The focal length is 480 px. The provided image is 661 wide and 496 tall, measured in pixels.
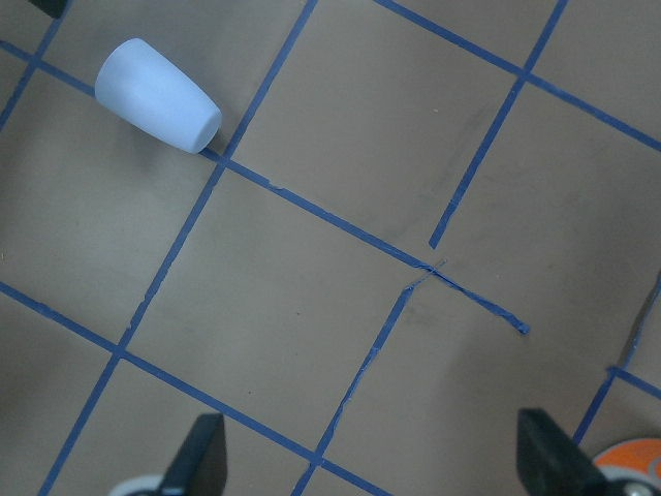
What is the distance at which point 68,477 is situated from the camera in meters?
0.524

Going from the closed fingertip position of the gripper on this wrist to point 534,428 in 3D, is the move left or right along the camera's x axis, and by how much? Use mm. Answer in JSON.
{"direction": "right", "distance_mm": 44}

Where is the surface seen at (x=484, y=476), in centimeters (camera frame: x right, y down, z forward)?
(16.6, 24.6, 51.8)

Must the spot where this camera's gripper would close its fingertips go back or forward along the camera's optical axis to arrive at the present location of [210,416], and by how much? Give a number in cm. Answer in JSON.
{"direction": "back", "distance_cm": 1.8}

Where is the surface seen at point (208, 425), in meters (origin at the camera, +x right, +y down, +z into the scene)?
(-0.035, 0.050, 0.137)

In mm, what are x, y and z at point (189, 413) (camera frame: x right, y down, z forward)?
(-155, 180, 524)

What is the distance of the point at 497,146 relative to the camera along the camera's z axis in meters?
0.523

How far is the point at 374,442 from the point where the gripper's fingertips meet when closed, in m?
0.392

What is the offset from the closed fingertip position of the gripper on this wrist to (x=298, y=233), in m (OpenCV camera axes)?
(-0.048, -0.076, 0.365)

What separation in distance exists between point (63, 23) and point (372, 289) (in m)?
0.455

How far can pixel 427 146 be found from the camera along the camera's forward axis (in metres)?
0.525

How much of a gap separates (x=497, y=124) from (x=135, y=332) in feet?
1.498

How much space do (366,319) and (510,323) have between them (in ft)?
0.515

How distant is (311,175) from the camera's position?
0.526 meters

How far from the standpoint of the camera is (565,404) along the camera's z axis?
51.8 cm

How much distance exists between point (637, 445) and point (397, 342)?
0.267 metres

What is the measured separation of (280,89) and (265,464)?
411 mm

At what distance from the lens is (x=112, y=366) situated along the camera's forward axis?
526mm

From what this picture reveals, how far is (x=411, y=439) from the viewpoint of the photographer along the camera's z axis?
1.706ft

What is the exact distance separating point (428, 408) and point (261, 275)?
0.760 ft

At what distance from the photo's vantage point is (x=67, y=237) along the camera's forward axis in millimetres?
528

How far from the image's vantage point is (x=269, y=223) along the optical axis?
52.6 cm
